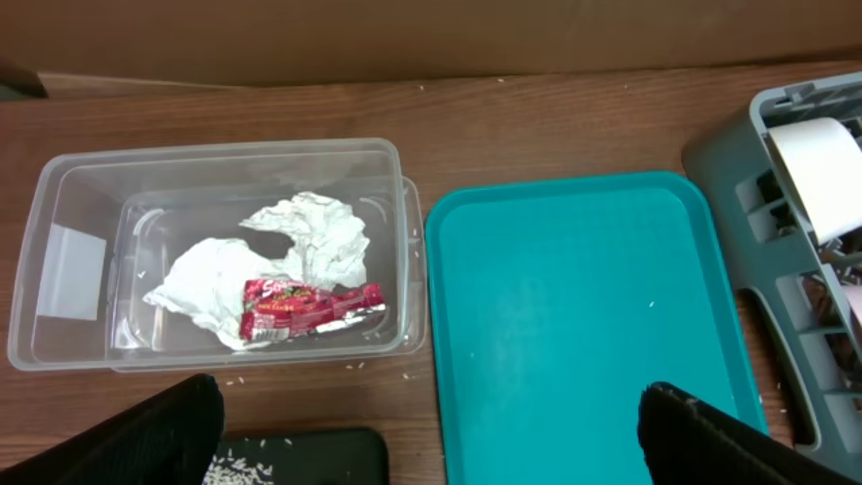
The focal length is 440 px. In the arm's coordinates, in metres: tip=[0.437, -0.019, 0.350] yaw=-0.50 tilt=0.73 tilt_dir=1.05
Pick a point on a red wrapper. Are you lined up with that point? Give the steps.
Red wrapper: pixel (288, 307)
Going straight down, the gripper lands at: (425, 374)
Offset right in the picture ≈ -0.131 m
Offset up in the picture ≈ 0.060 m
Picture right, in the arm's axes = (cos(yaw), sin(yaw)) = (cos(-0.50), sin(-0.50)) = (0.878, -0.479)
Picture up, in the arm's axes = (-sin(yaw), cos(yaw)) = (0.479, 0.878)
Move = offset right × picture right + offset up × picture up = -0.131 × (0.878, -0.479) + 0.060 × (0.479, 0.878) = (-0.086, 0.115) m
Goal = tip + move = (0.437, -0.019) + (-0.086, 0.115) = (0.351, 0.096) m
Distance to move = √((-0.086)² + 0.115²) = 0.144 m
Lined up (within 0.02 m)? 0.144 ≥ 0.02, so no
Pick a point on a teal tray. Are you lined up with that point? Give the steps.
Teal tray: pixel (585, 310)
Going straight down, the gripper lands at: (425, 374)
Offset right in the picture ≈ 0.164 m
Offset up in the picture ≈ 0.063 m
Picture right, in the arm's axes = (cos(yaw), sin(yaw)) = (cos(-0.50), sin(-0.50)) = (0.878, -0.479)
Picture up, in the arm's axes = (-sin(yaw), cos(yaw)) = (0.479, 0.878)
Move = offset right × picture right + offset up × picture up = 0.164 × (0.878, -0.479) + 0.063 × (0.479, 0.878) = (0.174, -0.023) m
Goal = tip + move = (0.437, -0.019) + (0.174, -0.023) = (0.611, -0.042) m
Distance to move = √(0.174² + (-0.023)²) = 0.176 m
Lined up (within 0.02 m)? 0.176 ≥ 0.02, so no
